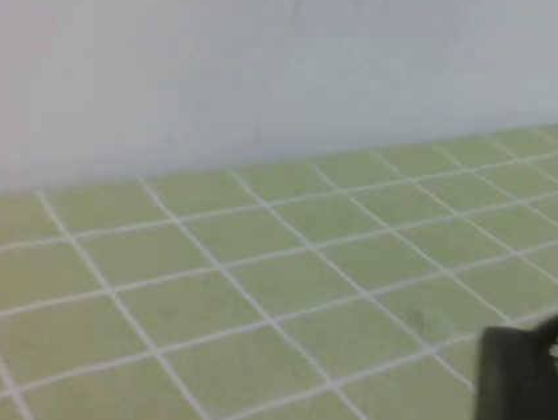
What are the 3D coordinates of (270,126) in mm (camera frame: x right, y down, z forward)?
(-5, -45, 430)

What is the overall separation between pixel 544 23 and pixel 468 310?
9.42 inches

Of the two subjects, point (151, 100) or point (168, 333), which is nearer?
point (168, 333)

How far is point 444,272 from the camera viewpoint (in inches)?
14.99

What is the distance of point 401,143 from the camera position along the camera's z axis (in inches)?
19.32

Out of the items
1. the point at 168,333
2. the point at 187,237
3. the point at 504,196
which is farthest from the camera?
the point at 504,196

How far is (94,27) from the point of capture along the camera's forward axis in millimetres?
357

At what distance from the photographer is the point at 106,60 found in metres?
0.367

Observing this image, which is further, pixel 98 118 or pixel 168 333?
pixel 98 118

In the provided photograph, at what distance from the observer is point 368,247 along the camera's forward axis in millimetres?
391

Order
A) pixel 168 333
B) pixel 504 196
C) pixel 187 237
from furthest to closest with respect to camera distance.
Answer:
pixel 504 196
pixel 187 237
pixel 168 333

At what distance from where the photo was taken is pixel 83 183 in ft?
1.307

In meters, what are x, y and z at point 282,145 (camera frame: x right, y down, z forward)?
(0.002, -0.036, 0.440)

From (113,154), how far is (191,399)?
15.3 centimetres

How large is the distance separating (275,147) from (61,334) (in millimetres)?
175

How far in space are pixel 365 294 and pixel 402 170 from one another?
0.137 meters

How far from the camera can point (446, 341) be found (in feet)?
1.086

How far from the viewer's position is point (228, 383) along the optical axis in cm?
29.3

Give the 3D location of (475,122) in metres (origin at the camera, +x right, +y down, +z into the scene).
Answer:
(0.128, -0.057, 0.517)

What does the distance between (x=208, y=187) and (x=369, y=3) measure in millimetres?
130

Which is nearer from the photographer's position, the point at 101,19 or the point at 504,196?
the point at 101,19

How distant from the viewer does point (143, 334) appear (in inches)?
12.31

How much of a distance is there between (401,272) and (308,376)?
0.094 metres
